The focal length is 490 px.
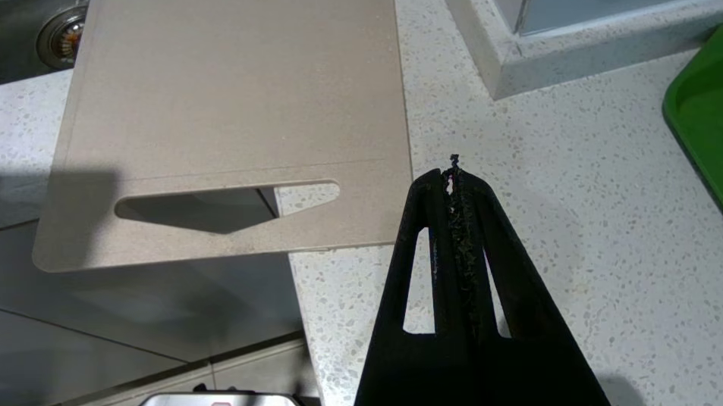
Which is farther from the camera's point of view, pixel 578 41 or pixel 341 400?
pixel 578 41

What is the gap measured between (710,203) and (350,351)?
27.1 cm

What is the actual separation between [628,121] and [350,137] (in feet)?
0.693

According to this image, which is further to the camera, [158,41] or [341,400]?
[158,41]

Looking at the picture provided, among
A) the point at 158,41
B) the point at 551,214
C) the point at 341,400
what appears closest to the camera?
the point at 341,400

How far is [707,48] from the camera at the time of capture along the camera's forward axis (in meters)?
0.351

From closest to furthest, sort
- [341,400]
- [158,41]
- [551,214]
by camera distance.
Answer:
1. [341,400]
2. [551,214]
3. [158,41]

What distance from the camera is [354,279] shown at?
11.84 inches

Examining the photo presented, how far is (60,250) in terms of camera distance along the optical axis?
1.129ft

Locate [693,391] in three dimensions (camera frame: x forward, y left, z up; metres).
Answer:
(0.277, -0.199, -0.114)

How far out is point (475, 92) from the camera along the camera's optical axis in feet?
1.233

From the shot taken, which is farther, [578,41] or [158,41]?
[158,41]

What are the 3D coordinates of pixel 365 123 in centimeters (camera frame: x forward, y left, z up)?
(36.8, -0.4, 5.9)

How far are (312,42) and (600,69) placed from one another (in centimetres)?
23.1

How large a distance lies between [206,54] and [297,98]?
3.49 inches

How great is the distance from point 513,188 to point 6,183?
0.364 meters

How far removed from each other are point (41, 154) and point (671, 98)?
1.546 ft

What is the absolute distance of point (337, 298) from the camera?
11.68 inches

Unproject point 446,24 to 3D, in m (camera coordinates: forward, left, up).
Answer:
(0.405, -0.071, 0.149)

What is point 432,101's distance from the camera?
37.6 centimetres

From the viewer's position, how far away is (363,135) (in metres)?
0.364

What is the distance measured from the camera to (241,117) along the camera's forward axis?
14.90 inches

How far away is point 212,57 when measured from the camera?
0.403m
